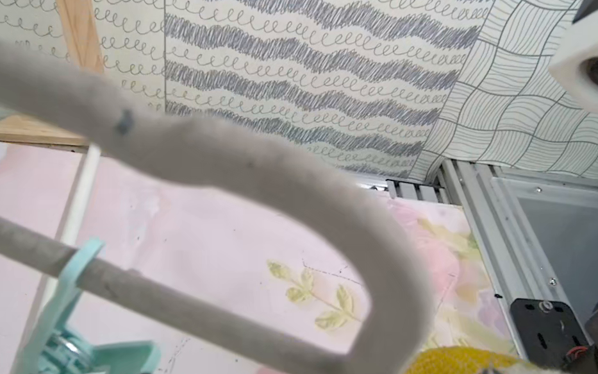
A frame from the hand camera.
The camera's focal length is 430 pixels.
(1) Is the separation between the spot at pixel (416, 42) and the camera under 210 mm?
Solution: no
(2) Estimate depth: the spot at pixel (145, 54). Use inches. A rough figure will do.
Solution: About 20 in from the camera.
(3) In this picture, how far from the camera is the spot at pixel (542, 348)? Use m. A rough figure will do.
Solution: Roughly 0.43 m.
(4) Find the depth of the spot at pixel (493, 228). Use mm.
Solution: About 544 mm.
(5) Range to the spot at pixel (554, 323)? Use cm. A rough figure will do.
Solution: Somewhere near 45 cm.
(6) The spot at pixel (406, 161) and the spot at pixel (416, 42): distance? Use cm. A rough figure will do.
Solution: Somewhere around 18 cm.
